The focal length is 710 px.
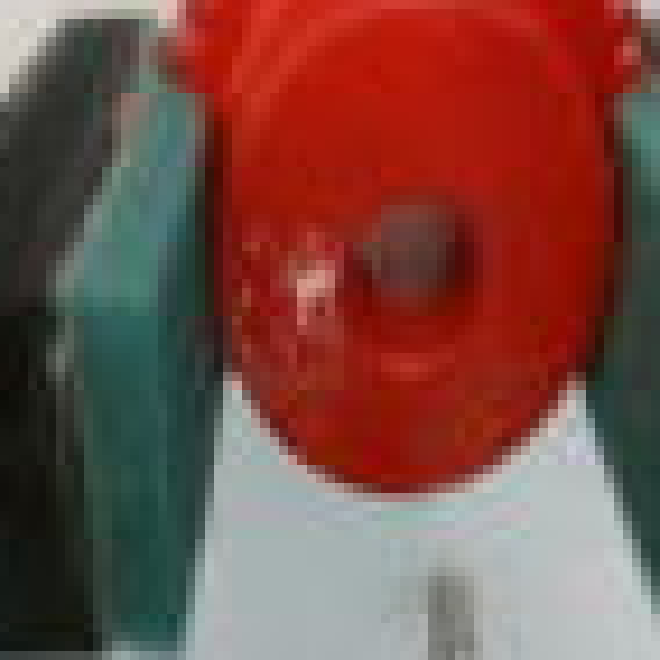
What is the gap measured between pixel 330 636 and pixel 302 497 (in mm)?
81

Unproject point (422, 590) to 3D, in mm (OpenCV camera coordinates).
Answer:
(42, 118, 306)

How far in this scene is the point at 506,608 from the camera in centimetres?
32.4

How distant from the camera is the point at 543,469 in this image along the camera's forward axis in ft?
0.973

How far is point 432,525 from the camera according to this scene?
29.6 cm

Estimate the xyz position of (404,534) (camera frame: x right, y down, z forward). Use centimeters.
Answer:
(3.2, 8.8, 29.5)

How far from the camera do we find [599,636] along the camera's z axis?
332mm

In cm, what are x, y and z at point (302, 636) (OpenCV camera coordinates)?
(-1.3, 14.4, 31.3)

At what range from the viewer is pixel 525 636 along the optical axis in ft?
1.082

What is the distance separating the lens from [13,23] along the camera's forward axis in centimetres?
23.8

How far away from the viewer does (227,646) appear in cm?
31.3

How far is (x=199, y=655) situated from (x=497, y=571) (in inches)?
5.75

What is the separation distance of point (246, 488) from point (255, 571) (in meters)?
0.045

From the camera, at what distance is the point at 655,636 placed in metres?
0.332

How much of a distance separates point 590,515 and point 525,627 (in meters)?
0.068

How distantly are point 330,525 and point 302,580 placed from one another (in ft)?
0.110

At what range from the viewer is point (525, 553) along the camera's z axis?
1.022 feet

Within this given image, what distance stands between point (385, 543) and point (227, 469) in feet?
0.250
